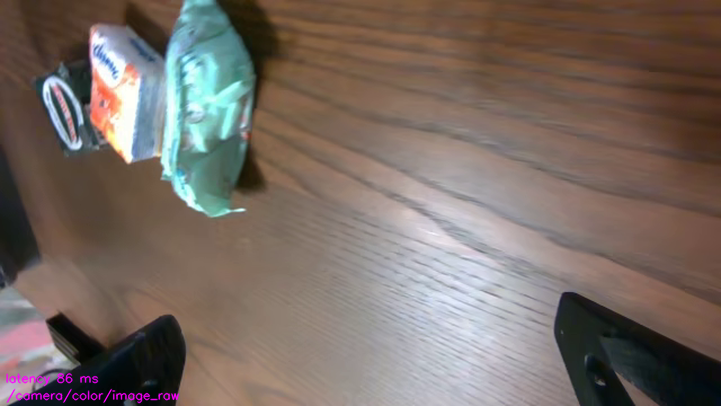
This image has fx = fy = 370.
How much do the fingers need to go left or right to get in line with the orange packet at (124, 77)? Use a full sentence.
The left/right gap between the gripper fingers and the orange packet at (124, 77) measures 13.9 cm left.

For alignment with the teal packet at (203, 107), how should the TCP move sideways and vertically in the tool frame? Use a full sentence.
In the plane normal to the approach direction, the tool must move to align with the teal packet at (203, 107) by 8.0 cm left and 3.7 cm up.

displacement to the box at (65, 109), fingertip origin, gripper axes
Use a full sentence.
The hand-frame displacement from the fingertips to the box at (65, 109) is 22.6 cm left, 1.9 cm up and 21.0 cm forward.

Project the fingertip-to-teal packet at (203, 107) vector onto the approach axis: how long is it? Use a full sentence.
For the fingertips to be even with the teal packet at (203, 107), the arm must advance 11.7 cm.

